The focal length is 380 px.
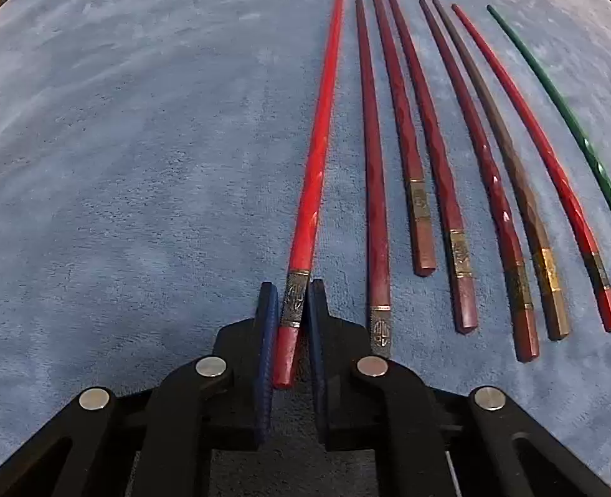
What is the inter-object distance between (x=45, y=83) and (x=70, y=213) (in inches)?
3.53

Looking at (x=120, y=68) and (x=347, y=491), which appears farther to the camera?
(x=120, y=68)

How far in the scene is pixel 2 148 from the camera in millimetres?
137

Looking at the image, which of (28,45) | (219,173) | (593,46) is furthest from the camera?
(593,46)

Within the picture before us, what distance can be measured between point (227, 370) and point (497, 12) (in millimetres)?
310

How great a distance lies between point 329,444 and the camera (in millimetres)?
72

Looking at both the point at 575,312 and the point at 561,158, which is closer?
the point at 575,312

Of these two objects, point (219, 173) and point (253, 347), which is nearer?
point (253, 347)

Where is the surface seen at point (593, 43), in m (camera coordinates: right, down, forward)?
(0.282, -0.180, 0.250)

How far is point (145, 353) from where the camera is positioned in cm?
11.5

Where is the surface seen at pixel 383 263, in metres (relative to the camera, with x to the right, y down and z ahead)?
(0.028, 0.006, 0.135)

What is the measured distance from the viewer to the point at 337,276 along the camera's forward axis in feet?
0.441

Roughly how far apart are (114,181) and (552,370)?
0.192 meters

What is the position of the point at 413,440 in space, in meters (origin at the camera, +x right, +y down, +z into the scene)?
(0.019, 0.035, 0.061)

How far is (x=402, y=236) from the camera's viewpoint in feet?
0.475

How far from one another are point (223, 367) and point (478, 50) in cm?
23.7

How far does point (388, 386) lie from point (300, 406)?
0.048 m

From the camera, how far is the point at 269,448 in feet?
0.356

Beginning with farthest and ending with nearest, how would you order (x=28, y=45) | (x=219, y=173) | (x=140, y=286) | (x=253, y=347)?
(x=28, y=45) → (x=219, y=173) → (x=140, y=286) → (x=253, y=347)

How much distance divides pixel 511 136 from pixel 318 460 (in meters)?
0.176

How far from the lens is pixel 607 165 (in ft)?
0.593

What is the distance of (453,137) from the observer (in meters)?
0.169

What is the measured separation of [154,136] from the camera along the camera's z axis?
0.149 metres
